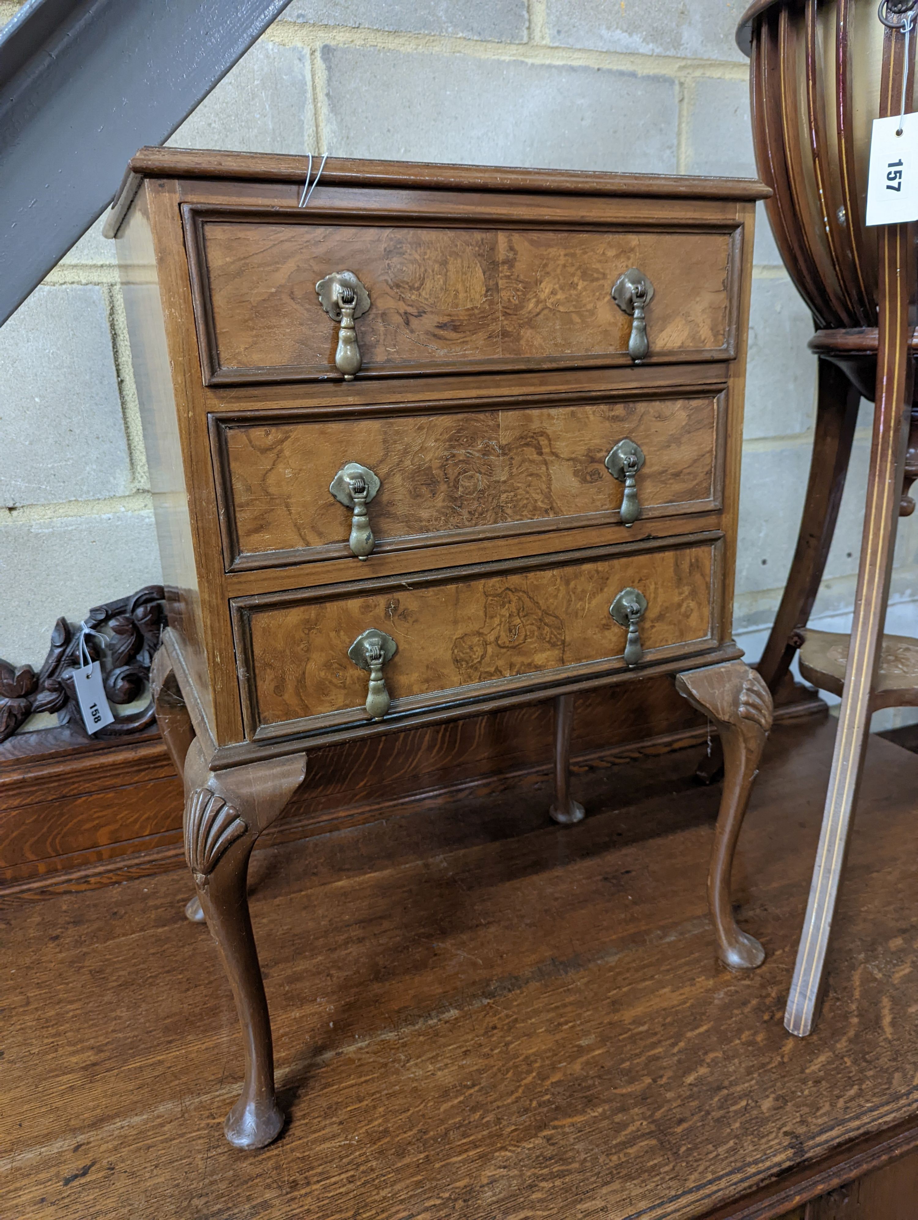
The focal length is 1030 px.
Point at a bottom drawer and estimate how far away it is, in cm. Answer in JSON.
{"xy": [469, 633], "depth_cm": 88.2}
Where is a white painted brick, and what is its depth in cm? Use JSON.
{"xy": [498, 112], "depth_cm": 122.9}
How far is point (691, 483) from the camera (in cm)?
92.9
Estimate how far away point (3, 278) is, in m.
1.04
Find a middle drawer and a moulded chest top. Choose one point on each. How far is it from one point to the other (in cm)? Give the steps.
Middle drawer: at (460, 471), depth ≈ 84.1 cm
Moulded chest top: at (411, 177), depth ≈ 76.0 cm
Difference in the image plane ≈ 20.8 cm
Depth difference = 84.1 − 76.0 = 8.1 cm
Straight-line distance = √(difference in the image plane² + depth difference²) = √(20.8² + 8.1²) = 22.3 cm
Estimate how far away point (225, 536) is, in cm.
78.0
